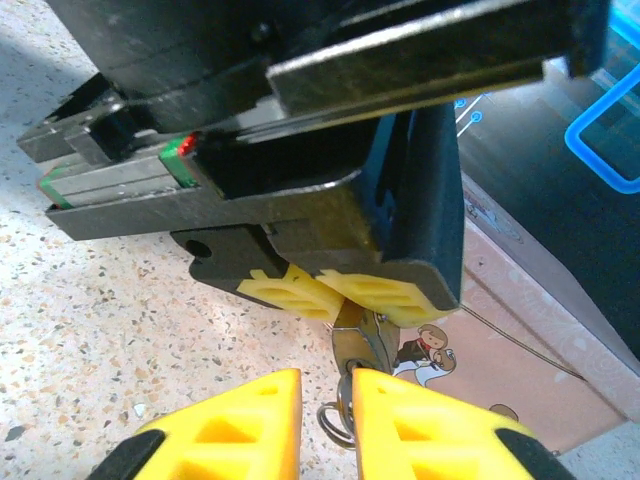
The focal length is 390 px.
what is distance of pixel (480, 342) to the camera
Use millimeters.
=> 174 mm.
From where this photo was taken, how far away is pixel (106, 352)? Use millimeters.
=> Roughly 148 mm from the viewpoint.
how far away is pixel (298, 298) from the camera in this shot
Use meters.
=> Approximately 0.098 m.
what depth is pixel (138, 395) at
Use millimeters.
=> Roughly 145 mm.
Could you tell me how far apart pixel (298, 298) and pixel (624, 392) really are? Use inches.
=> About 5.6 in, straight-line.
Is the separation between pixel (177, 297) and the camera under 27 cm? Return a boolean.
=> True
